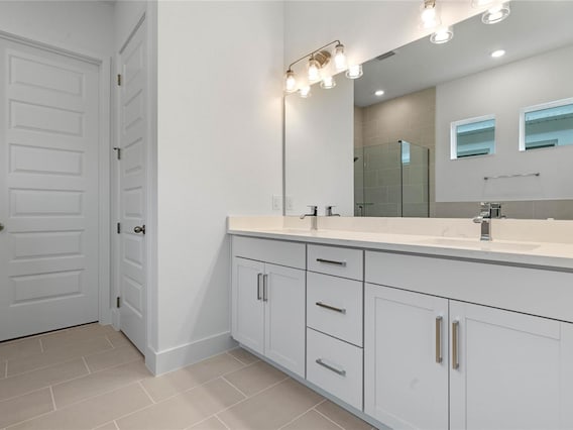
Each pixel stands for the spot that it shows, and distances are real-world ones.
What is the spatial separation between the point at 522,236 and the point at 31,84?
3352 millimetres

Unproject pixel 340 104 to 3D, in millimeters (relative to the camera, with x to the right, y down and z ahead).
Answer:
(378, -772, 2218)

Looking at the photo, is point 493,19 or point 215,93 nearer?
point 493,19

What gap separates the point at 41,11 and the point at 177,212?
2020mm

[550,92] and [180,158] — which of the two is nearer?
[550,92]

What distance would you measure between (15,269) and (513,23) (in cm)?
346

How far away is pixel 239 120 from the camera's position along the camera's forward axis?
2235 mm

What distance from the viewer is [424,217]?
5.69 ft

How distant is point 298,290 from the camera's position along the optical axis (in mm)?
1670

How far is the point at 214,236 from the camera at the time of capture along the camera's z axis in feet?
6.91

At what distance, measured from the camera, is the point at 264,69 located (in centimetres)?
241

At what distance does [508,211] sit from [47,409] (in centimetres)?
237

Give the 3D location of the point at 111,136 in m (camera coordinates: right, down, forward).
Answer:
(-1.50, -0.67, 2.74)

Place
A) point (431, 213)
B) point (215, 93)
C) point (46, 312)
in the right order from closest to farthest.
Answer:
1. point (431, 213)
2. point (215, 93)
3. point (46, 312)

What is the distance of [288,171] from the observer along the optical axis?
2473 millimetres

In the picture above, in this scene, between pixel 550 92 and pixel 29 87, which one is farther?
pixel 29 87

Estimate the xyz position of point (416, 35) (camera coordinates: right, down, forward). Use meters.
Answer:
(0.72, -0.99, 1.75)

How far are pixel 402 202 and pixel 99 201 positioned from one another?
7.98 ft

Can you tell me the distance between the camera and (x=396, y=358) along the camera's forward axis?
122 cm

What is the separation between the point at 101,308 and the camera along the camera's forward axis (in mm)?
2723

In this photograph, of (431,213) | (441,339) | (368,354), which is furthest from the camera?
(431,213)

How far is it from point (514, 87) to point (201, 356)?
227 centimetres

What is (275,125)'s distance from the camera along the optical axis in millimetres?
2453
